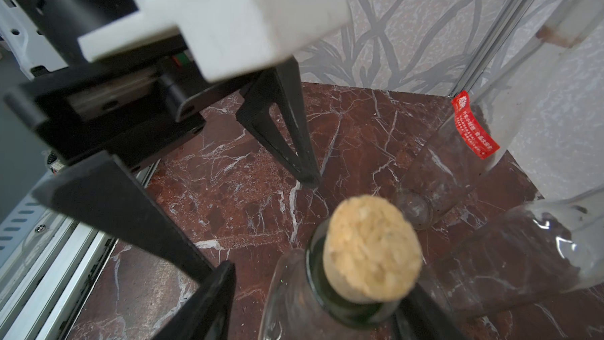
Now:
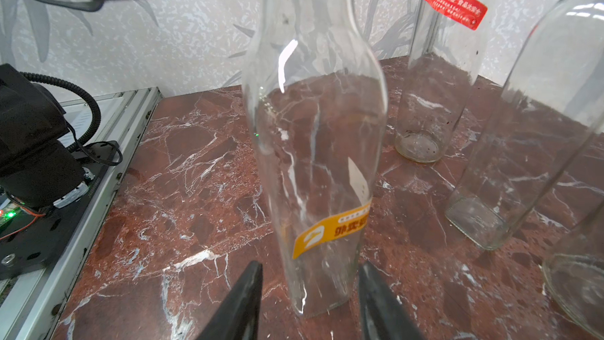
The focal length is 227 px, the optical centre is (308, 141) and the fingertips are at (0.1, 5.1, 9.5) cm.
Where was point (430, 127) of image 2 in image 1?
[431, 193]
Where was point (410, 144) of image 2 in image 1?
[405, 204]
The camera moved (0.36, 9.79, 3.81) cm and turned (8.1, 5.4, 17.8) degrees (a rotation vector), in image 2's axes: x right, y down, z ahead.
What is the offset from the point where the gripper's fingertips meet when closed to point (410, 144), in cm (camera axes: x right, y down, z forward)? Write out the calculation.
Match in image 1: (405, 204)
Lens distortion: small
Corrected for the turn = (405, 204) rotated by (-8.1, -5.4, -17.8) degrees = (404, 206)
Shift in y = 206 − 144 = 62 px
Pixels from centre = 206 − 141 = 65 px
Depth = (focal length × move down − pixels from centre × move ahead) / shift = (227 × 9.79 − 65 × 3.81) / 62 = (2222.33 − 247.65) / 62 = 1974.68 / 62 = 31.8 cm
Right of the camera = (x − centre x) × depth / focal length = (410 − 308) × 31.8 / 227 = 14.3 cm
Down from the camera = (y − centre y) × depth / focal length = (144 − 141) × 31.8 / 227 = 0.4 cm
Offset = (right, down, depth) − fingertips = (14.3, 0.4, 31.8) − (0.1, 5.1, 9.5) = (14.2, -4.7, 22.3) cm
If I closed now, would that point be between the fingertips? no
